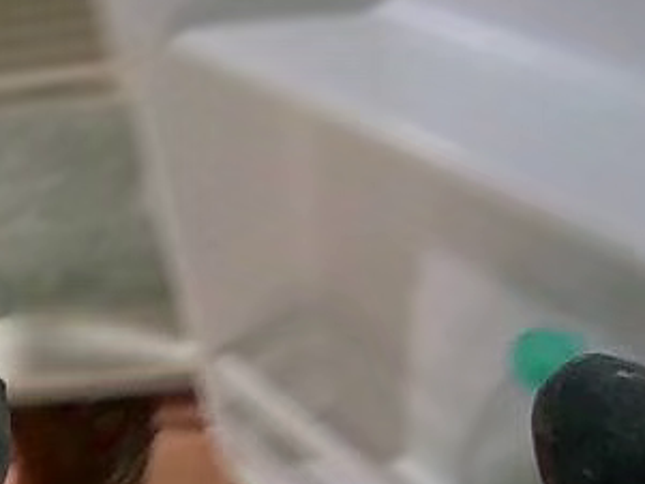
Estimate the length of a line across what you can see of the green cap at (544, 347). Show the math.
Actual size ~ 2.7 cm
Edges: (513, 374), (564, 331)
Apparent size = sqrt((564 - 513)**2 + (374 - 331)**2) = 67 px
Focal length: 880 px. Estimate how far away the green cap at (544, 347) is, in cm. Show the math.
Depth = focal length * actual size / apparent size = 880 * 2.7 / 67 = 35.5 cm
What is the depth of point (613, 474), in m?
0.083
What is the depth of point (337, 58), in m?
0.330
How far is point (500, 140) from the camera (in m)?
0.282
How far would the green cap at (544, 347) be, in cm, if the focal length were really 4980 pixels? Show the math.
Depth = focal length * actual size / apparent size = 4980 * 2.7 / 67 = 200.7 cm
